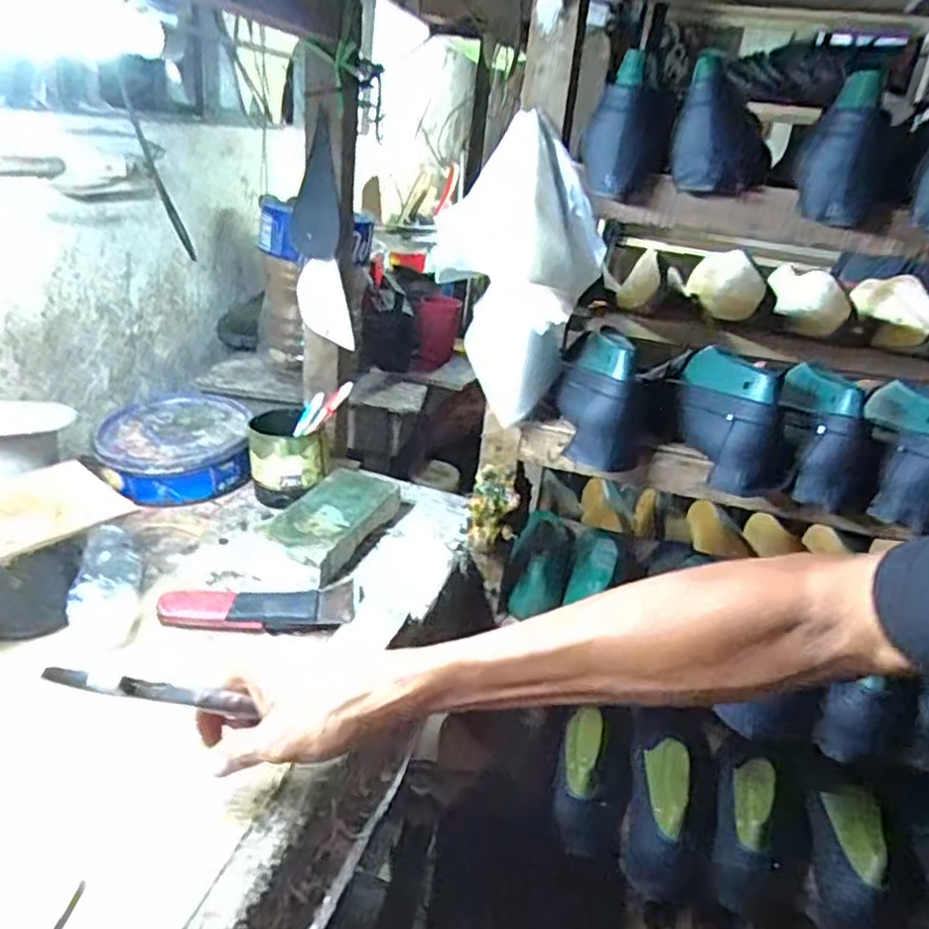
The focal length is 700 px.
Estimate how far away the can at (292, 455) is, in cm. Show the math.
Opposite edges: (284, 407), (284, 508)
Physical size parallel to the image plane ≈ 12.1 cm
Size in pixels = 508 - 407 = 101 px
Depth = focal length * physical size / size in pixels = 700 * 12.1 / 101 = 83.9 cm
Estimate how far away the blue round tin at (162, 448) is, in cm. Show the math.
Opposite edges: (91, 448), (248, 448)
Physical size parallel to the image plane ≈ 19.9 cm
Size in pixels = 248 - 91 = 157 px
Depth = focal length * physical size / size in pixels = 700 * 19.9 / 157 = 88.7 cm
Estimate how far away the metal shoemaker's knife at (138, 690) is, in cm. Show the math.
Opposite edges: (43, 670), (259, 714)
Physical size parallel to the image plane ≈ 13.6 cm
Size in pixels = sqrt((259 - 43)^2 + (714 - 670)^2) = 220 px
Depth = focal length * physical size / size in pixels = 700 * 13.6 / 220 = 43.3 cm
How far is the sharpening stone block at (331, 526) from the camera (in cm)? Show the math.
Opposite edges: (374, 475), (291, 559)
Physical size parallel to the image plane ≈ 13.3 cm
Size in pixels = sqrt((374 - 291)^2 + (559 - 475)^2) = 118 px
Depth = focal length * physical size / size in pixels = 700 * 13.3 / 118 = 78.9 cm
